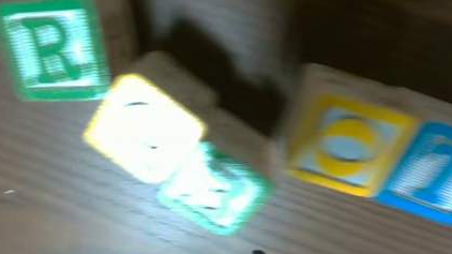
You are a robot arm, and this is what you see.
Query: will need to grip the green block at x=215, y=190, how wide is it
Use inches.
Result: 1.1 in
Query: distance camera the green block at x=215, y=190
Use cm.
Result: 11.5 cm
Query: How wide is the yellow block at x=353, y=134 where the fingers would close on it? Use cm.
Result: 3.1 cm
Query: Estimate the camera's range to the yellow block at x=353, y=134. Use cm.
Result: 10.0 cm
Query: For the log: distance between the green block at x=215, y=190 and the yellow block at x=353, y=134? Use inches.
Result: 1.8 in
